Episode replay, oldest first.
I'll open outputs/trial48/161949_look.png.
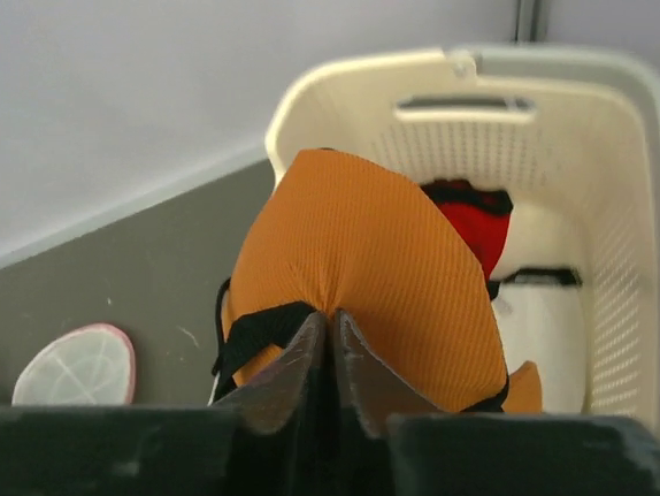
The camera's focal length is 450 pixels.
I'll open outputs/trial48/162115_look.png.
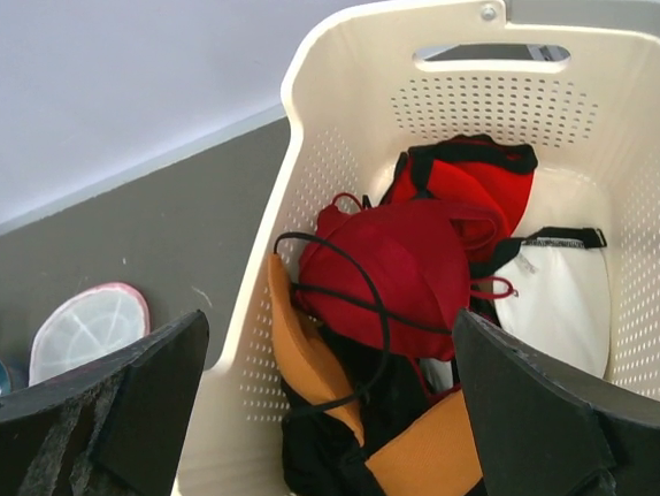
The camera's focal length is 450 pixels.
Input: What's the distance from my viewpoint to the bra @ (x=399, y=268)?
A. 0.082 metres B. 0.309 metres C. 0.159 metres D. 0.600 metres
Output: B
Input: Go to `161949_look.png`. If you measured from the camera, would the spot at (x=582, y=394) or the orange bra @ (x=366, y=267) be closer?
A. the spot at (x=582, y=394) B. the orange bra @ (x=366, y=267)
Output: B
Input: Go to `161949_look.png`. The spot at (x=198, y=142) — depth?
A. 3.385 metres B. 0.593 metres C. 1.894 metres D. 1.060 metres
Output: B
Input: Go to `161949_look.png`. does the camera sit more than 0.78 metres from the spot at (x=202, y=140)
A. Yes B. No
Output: B
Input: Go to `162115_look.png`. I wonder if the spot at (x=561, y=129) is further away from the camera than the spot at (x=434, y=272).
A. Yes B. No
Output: A
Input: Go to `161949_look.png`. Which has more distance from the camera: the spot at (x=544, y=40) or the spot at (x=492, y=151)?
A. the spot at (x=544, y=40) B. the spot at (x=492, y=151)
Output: A
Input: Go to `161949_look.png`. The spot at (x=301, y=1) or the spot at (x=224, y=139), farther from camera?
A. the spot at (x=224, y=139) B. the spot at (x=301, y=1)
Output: A
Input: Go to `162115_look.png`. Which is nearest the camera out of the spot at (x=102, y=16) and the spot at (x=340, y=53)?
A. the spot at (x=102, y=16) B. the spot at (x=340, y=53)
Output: B
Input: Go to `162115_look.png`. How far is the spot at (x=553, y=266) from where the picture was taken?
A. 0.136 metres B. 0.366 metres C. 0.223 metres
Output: B
